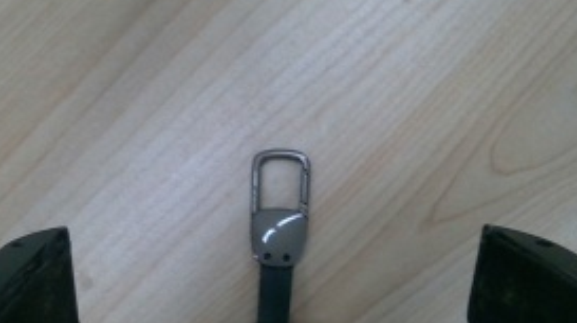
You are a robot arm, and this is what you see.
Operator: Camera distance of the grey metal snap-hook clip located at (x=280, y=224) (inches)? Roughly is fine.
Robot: 7 in
